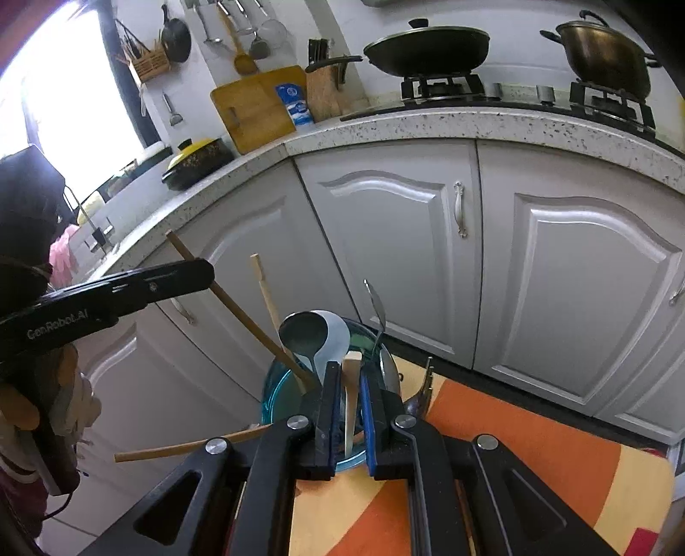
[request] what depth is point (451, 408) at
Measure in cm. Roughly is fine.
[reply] 27 centimetres
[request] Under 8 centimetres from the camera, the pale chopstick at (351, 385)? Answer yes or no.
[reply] no
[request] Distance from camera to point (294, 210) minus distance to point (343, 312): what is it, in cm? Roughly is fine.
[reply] -28 centimetres
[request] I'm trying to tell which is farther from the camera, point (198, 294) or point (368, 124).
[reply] point (198, 294)
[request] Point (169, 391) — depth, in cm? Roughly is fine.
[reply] 52 centimetres
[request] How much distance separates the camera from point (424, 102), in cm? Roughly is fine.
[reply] 41 centimetres
